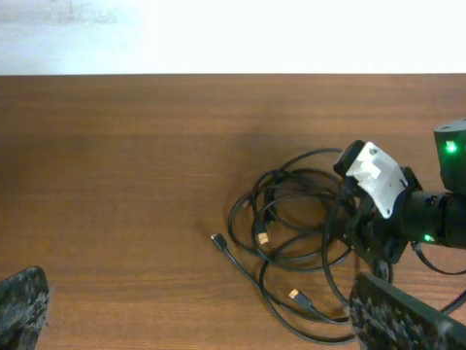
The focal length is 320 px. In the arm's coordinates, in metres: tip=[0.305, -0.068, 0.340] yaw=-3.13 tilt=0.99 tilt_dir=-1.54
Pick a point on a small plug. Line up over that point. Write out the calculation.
Small plug: at (305, 302)
Spot straight below the gripper: (210, 342)
Gap right in the image ≈ 0.126 m
Gap up in the image ≈ 0.048 m
Image right, in the arm's axes = (cos(yaw), sin(yaw)) = (cos(-3.13), sin(-3.13)) = (-1.000, -0.012)
Image up, in the arm's axes = (-sin(yaw), cos(yaw)) = (0.012, -1.000)
Move = gap right × image right + gap up × image up = 0.126 × (-1.000, -0.012) + 0.048 × (0.012, -1.000) = (-0.125, -0.050) m
New position = tip + move = (0.305, -0.068) + (-0.125, -0.050) = (0.180, -0.118) m
Length of the move = √((-0.125)² + (-0.050)²) = 0.135 m
Lined up before moving (within 0.02 m)? 0.135 ≥ 0.02, so no
